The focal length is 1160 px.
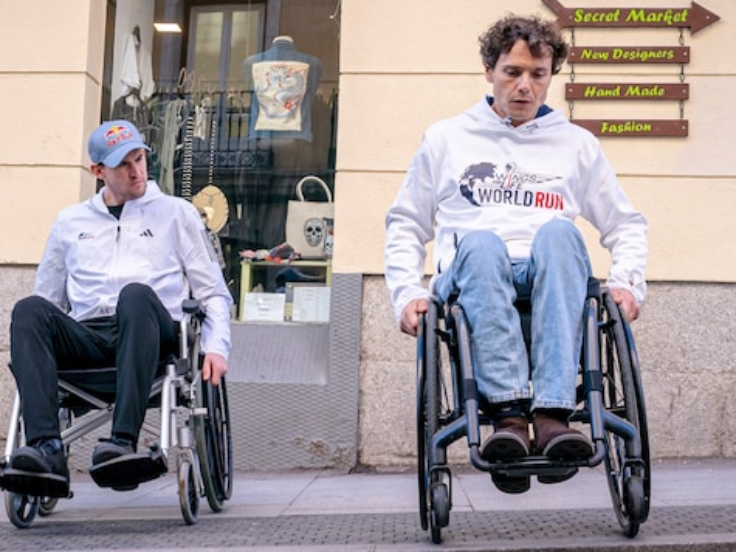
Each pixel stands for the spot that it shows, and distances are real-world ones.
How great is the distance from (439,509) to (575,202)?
1.23 m

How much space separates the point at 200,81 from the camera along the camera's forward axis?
7880mm

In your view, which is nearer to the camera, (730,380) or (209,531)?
(209,531)

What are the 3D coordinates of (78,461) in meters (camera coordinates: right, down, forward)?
(-1.73, 1.11, 6.90)

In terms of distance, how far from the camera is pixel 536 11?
691cm

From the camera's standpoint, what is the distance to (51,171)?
7.17m

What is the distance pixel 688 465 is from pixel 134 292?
11.6ft

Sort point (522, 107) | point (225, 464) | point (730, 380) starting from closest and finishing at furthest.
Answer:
point (522, 107) → point (225, 464) → point (730, 380)

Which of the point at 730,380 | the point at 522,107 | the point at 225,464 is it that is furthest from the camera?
the point at 730,380

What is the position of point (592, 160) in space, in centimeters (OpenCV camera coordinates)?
(78, -40, 407)

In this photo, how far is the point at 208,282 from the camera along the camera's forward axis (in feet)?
15.7

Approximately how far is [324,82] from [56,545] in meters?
4.31

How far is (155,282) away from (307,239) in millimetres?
2822

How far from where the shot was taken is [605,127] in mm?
6810

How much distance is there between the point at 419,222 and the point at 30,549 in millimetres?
1723

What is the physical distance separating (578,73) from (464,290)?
370 centimetres

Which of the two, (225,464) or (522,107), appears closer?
(522,107)

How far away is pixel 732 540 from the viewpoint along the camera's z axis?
3.49m

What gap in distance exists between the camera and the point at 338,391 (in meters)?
6.80

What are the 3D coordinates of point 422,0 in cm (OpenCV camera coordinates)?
(33, -167, 707)

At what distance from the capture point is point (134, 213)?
479 centimetres

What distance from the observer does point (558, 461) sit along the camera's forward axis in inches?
129
